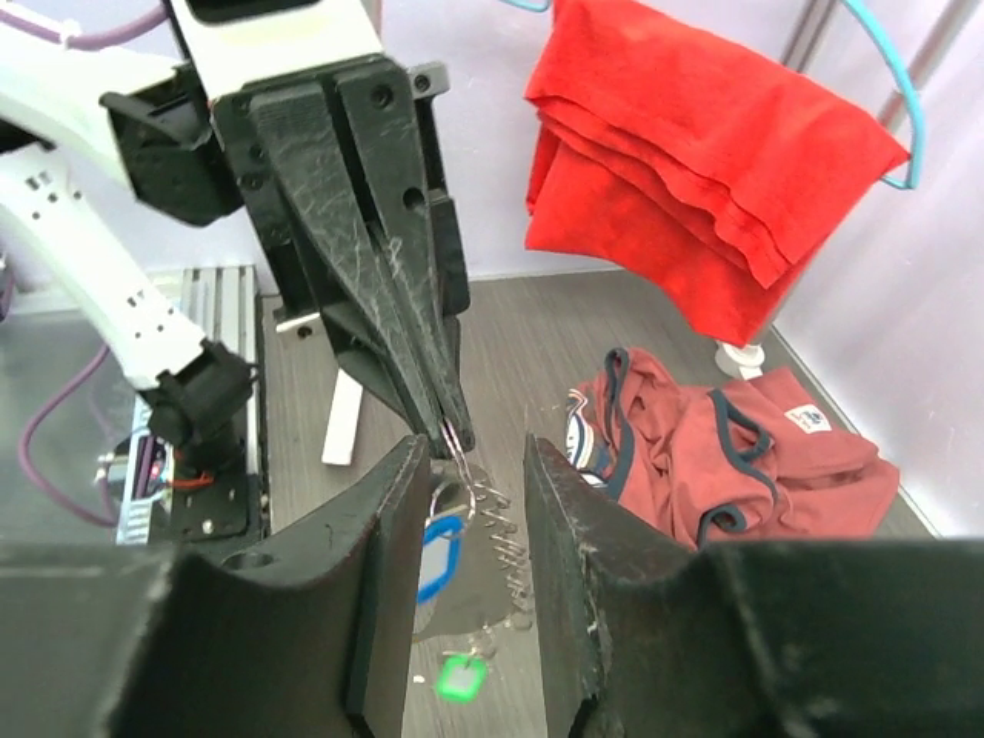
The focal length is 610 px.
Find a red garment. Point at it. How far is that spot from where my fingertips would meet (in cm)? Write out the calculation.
Where the fingertips would meet: pixel (474, 448), depth ≈ 14.9 cm
Red garment: pixel (695, 165), depth ≈ 53.9 cm
Ahead = object depth - fingertip depth = 53.9 - 14.9 = 39.0 cm
Right of the fingertips ≈ 19.2 cm
Down from the fingertips ≈ -20.7 cm
Straight-line distance = sqrt(ahead^2 + right^2 + down^2) = sqrt(39.0^2 + 19.2^2 + (-20.7)^2) = 48.1 cm
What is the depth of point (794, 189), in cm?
51.4
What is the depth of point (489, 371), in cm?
76.0
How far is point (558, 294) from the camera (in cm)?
87.6
